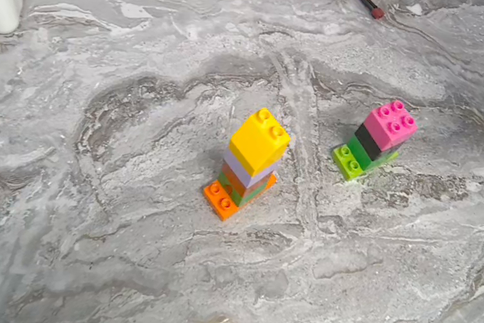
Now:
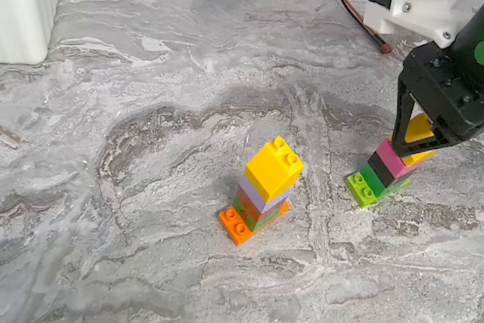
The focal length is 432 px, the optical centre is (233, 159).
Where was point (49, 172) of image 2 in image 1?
[24, 148]
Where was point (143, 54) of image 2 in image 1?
[123, 21]
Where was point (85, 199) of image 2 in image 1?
[64, 176]
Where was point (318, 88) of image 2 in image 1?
[307, 56]
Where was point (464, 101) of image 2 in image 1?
moved
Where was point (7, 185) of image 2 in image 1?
out of view
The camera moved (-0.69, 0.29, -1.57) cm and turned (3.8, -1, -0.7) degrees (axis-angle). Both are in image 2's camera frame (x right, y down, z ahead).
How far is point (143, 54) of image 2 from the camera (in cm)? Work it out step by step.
Same point in image 1: (123, 21)
Lens distortion: small, but non-square pixels can throw off triangulation
Depth ≈ 49.2 cm
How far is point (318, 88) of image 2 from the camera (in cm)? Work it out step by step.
Same point in image 1: (307, 56)
Lens distortion: small, but non-square pixels can throw off triangulation
Depth ≈ 50.7 cm
